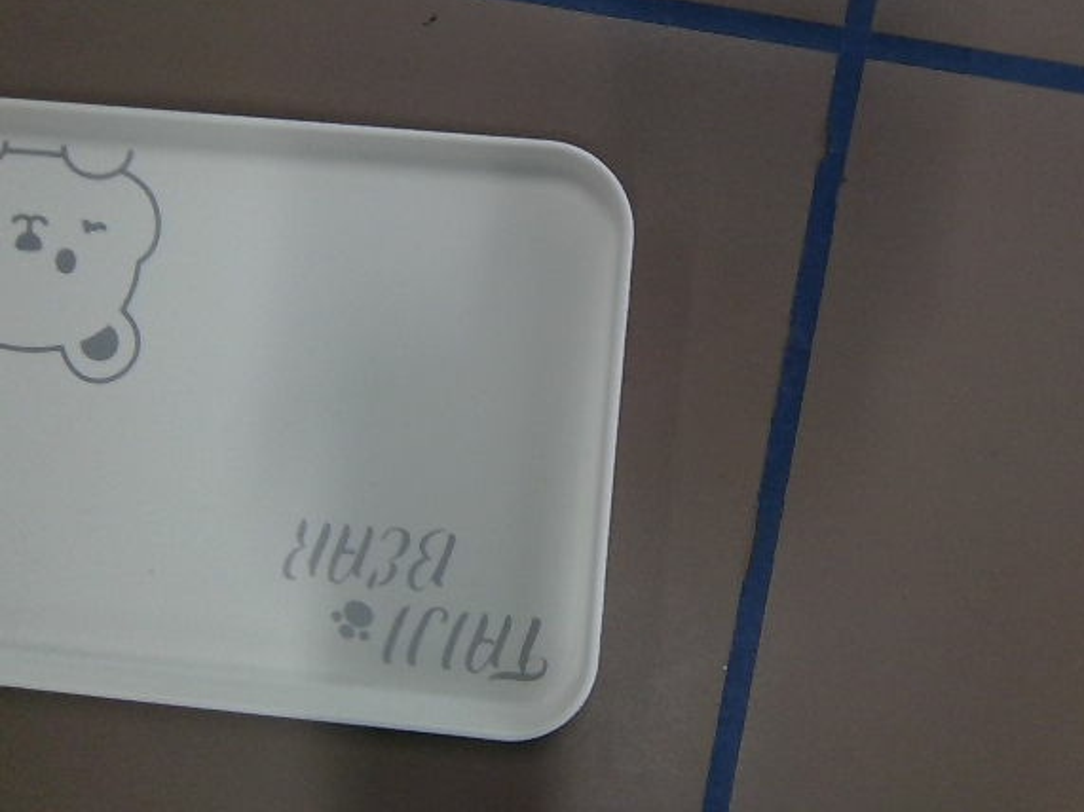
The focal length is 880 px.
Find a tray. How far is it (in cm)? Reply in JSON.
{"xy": [310, 355], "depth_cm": 34.0}
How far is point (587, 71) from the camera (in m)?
0.333
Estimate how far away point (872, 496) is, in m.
0.334
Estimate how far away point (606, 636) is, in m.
0.339
